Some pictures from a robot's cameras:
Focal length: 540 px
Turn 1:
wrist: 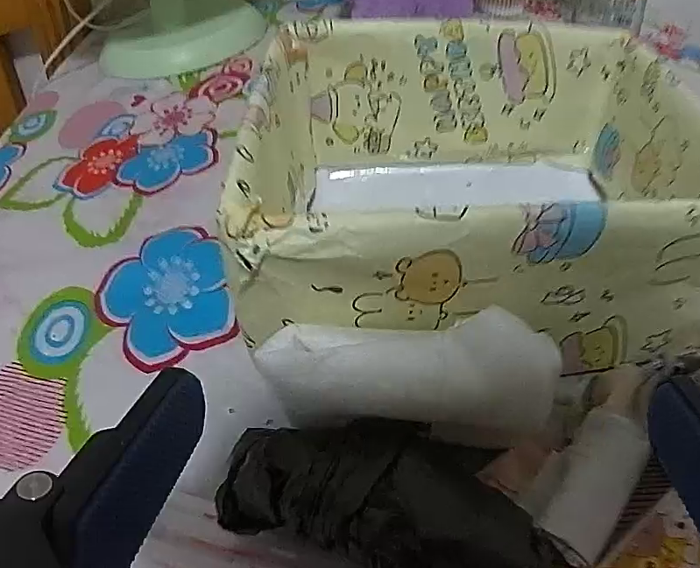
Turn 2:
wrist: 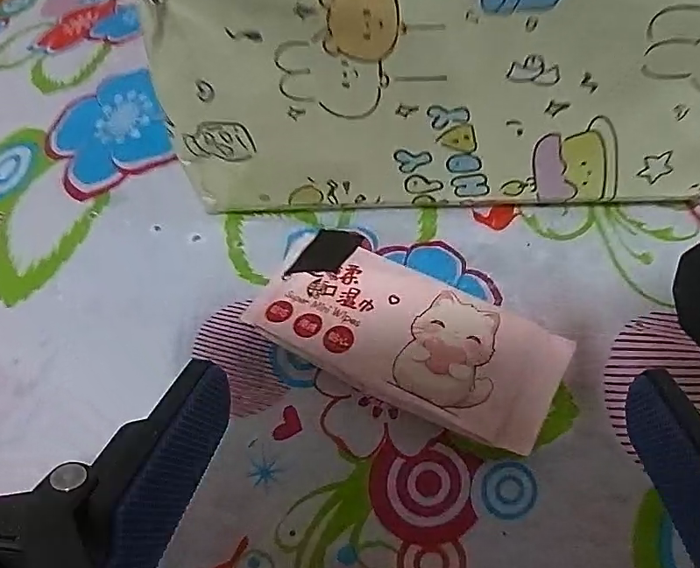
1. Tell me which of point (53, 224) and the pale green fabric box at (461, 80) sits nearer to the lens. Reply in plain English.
Should be the pale green fabric box at (461, 80).
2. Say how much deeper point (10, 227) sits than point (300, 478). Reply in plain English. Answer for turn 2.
Around 6.0 cm deeper.
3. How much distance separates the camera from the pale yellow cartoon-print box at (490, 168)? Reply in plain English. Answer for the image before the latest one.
That's 30.0 cm.
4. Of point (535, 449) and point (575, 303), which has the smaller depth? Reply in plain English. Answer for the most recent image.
Pretty sure it's point (535, 449).
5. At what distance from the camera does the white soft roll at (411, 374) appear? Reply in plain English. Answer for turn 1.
It's about 15.3 cm away.
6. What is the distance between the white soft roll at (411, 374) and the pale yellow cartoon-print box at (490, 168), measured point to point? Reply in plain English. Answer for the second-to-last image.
Just about 18.5 cm.
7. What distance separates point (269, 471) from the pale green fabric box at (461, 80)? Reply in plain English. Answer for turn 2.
Somewhere around 12.0 cm.
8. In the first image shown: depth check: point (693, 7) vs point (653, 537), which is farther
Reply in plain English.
Point (693, 7) is further away.
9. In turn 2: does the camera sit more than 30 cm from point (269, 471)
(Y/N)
N
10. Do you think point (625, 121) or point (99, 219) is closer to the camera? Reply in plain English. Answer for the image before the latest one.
Point (625, 121) is closer to the camera.
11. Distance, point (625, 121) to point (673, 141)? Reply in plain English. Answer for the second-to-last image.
Best guess: 4.6 cm.
